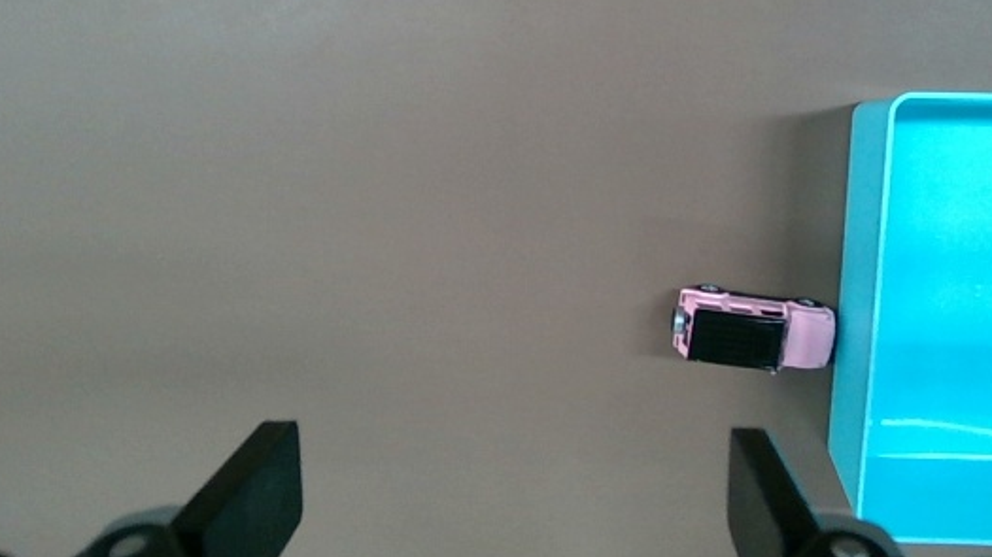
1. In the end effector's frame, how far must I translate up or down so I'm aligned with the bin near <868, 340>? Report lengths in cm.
9.9 cm down
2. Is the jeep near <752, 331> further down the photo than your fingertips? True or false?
false
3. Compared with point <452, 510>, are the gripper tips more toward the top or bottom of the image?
top
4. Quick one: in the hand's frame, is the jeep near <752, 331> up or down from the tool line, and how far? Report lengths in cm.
10.3 cm down
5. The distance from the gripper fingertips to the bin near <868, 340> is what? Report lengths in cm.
42.3 cm
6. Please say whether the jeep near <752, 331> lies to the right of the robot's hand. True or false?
true
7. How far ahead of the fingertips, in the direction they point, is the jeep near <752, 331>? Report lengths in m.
0.378 m
